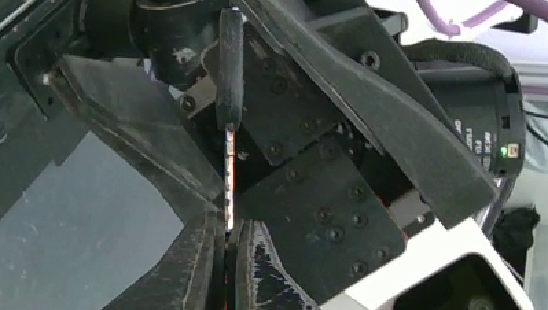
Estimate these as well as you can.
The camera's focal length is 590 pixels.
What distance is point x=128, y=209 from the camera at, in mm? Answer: That's 624 mm.
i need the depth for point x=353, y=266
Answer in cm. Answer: I'd estimate 19.7 cm.
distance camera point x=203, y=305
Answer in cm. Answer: Maybe 8.8 cm.
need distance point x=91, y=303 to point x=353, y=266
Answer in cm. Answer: ~45.6 cm
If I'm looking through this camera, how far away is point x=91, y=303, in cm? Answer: It's roughly 58.8 cm from the lens.
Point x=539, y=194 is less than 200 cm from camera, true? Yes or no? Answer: No
